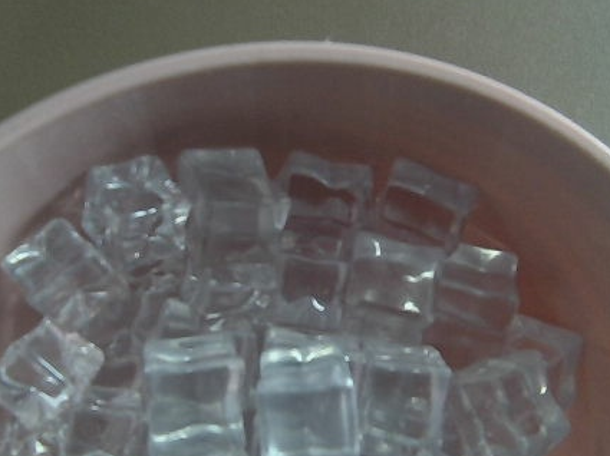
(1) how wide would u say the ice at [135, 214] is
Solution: About 2.4 cm
